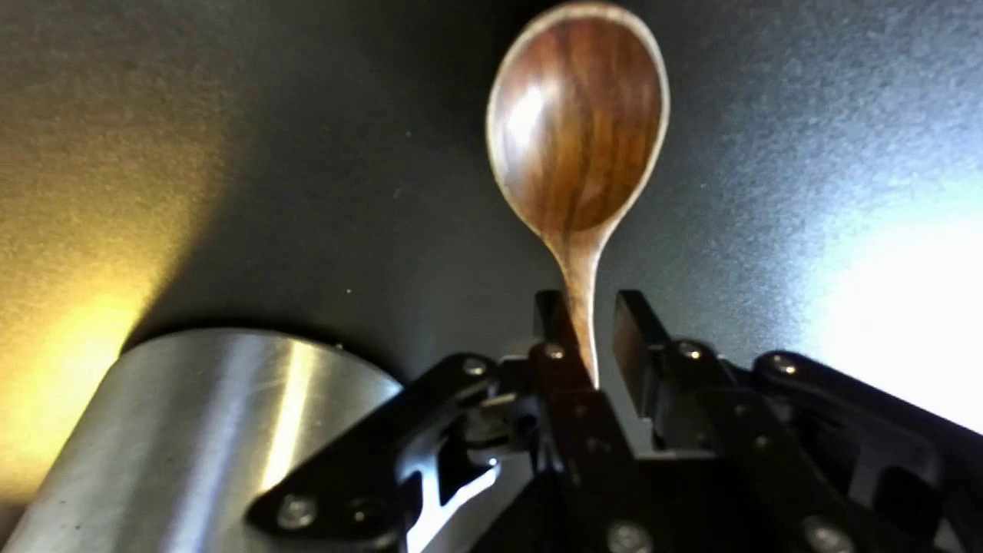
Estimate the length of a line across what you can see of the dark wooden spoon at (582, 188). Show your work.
Physical span ~ 3.7 cm
Edges: (490, 163), (634, 203)
Apparent span = sqrt((634 - 490)**2 + (203 - 163)**2) = 149 px
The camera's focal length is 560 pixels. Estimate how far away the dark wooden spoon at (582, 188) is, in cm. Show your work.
Distance from the camera = focal length * physical span / apparent span = 560 * 3.7 / 149 = 13.9 cm
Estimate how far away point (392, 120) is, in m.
0.14
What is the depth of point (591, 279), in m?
0.16
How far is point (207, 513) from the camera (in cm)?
15.9
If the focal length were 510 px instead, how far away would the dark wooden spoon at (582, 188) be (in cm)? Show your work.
Distance from the camera = focal length * physical span / apparent span = 510 * 3.7 / 149 = 12.7 cm
